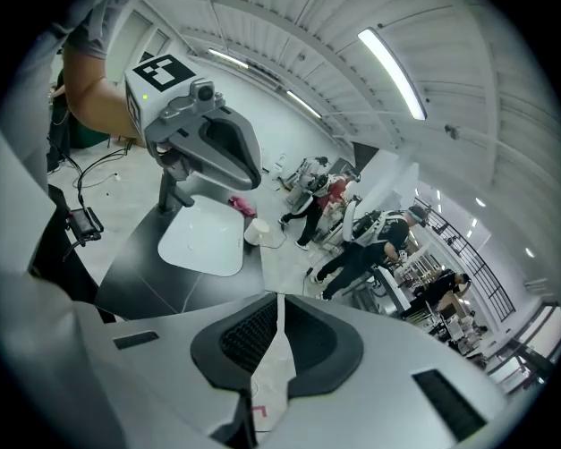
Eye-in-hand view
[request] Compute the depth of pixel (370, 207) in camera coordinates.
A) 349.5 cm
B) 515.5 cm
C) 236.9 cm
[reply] C) 236.9 cm
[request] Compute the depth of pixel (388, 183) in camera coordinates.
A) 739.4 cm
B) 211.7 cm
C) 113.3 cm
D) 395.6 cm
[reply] B) 211.7 cm
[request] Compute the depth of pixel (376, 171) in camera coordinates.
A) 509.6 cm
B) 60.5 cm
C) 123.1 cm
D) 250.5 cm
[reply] D) 250.5 cm
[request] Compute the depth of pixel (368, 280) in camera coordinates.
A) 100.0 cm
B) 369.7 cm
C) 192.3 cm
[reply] C) 192.3 cm
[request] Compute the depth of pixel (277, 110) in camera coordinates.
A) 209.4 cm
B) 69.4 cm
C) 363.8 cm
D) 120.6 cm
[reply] C) 363.8 cm
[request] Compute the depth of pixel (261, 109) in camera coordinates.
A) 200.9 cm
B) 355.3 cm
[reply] B) 355.3 cm
